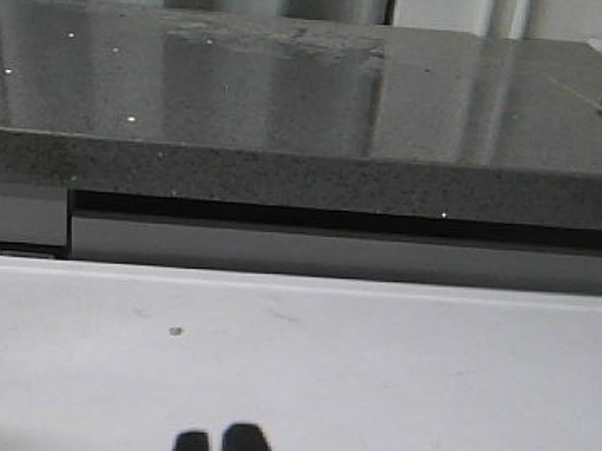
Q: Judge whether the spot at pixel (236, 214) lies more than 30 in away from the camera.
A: no
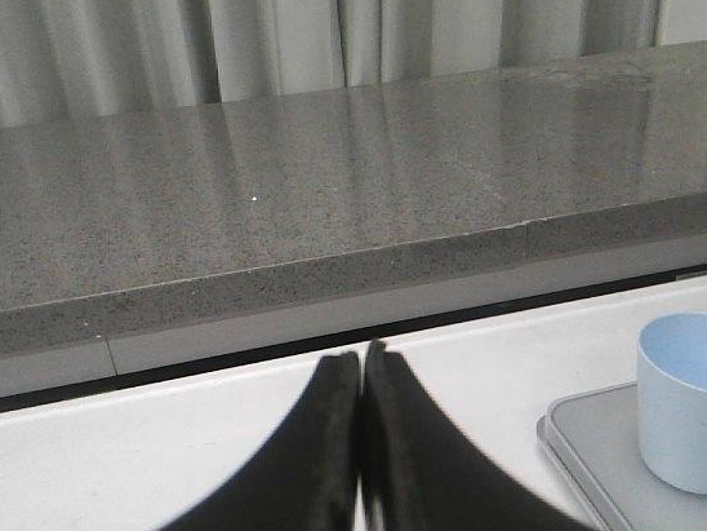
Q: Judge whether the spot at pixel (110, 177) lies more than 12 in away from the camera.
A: yes
